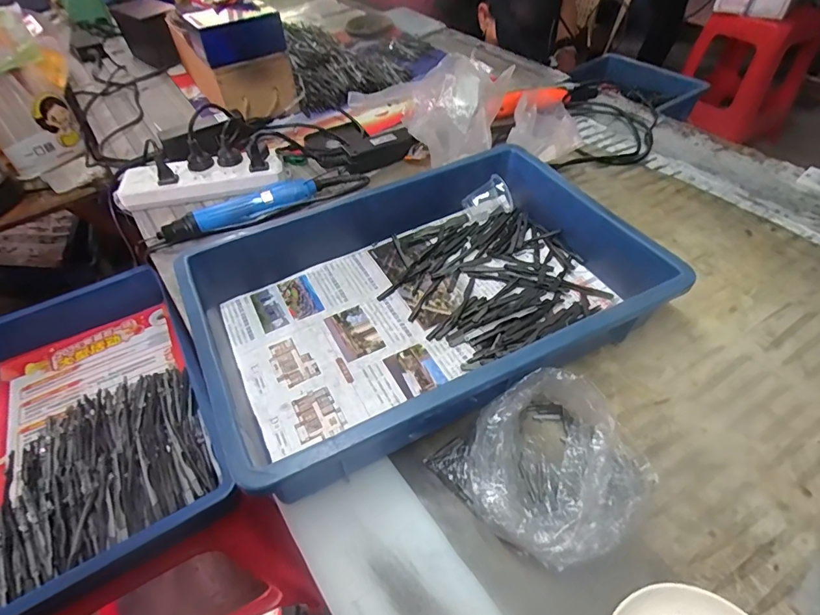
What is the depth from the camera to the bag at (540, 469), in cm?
35.1
